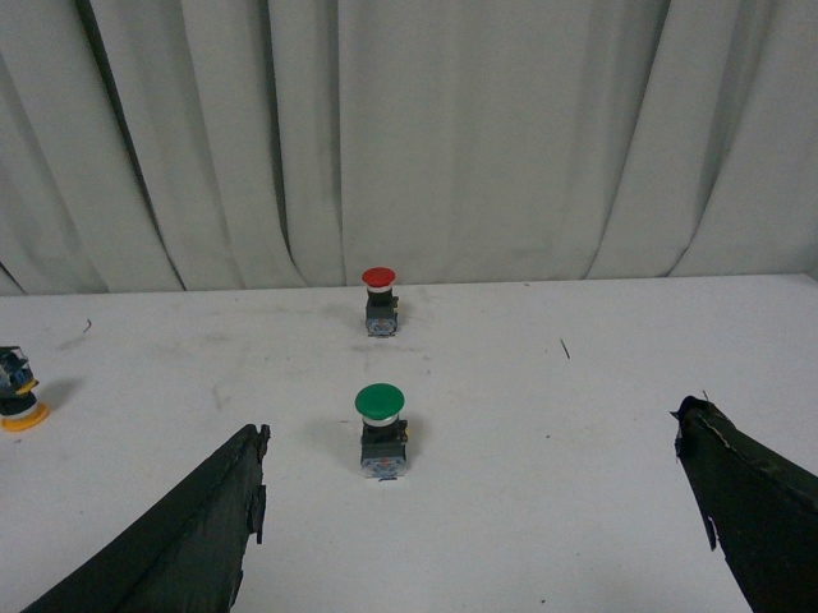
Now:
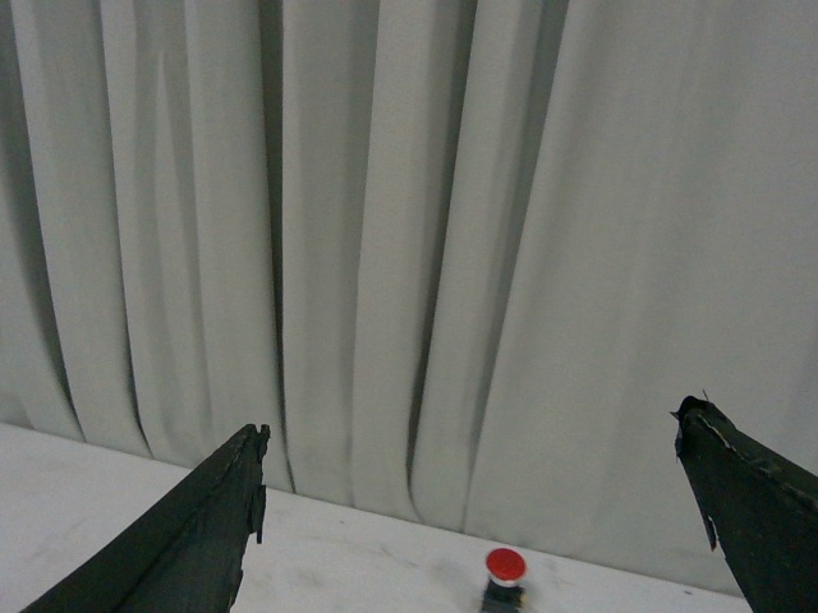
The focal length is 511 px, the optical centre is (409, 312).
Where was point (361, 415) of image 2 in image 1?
[227, 189]
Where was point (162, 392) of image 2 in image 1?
[13, 217]
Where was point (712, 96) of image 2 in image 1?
out of view
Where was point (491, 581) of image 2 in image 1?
[370, 293]
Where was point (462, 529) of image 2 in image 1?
[344, 282]
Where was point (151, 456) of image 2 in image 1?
[24, 292]
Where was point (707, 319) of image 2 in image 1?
[509, 31]
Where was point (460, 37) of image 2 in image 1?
out of view
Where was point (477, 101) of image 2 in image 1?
out of view
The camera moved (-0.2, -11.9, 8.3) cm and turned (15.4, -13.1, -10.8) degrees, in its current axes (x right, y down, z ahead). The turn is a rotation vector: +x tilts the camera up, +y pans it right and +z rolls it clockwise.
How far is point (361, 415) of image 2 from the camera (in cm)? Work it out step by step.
Match in image 1: (227, 189)
Lens distortion: small
With the camera's turn undone = (227, 189) rotated by (-15.4, 13.1, 10.8) degrees = (366, 312)
Parallax in y = 312 - 415 = -103 px
Pixels from centre = 312 - 312 = 0 px
Depth = (focal length * move down - pixels from centre * move ahead) / parallax = (511 * (-11.9) - 0 * 8.3) / (-103) = (-6080.9 - 0) / (-103) = -6080.9 / (-103) = 59.0 cm
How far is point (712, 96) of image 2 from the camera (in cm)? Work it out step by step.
Match in image 1: out of view, so can't triangulate
Depth by eye ≈ 40.1 cm
